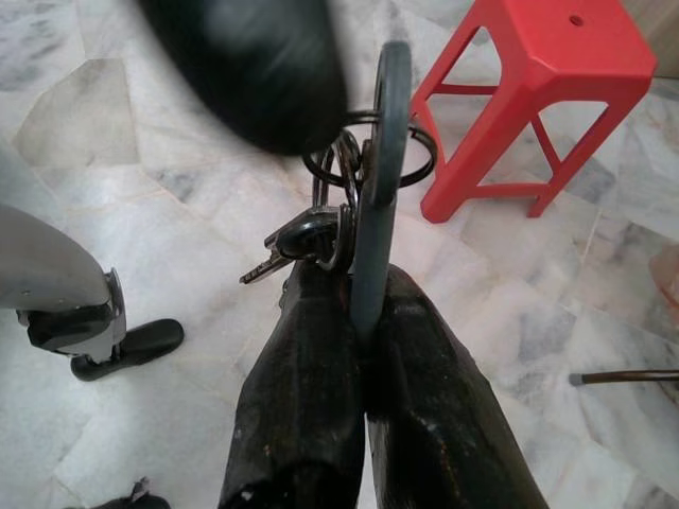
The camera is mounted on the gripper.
The depth at point 671,151 is 1.279 metres.
Looking through the camera, point 39,22 is about 1.086 metres away.
Point 624,318 lies at roughly 1.007 metres from the camera.
Point 190,294 sits 0.837 metres from the camera.
The distance from point 129,452 to point 671,151 is 1.604 metres.
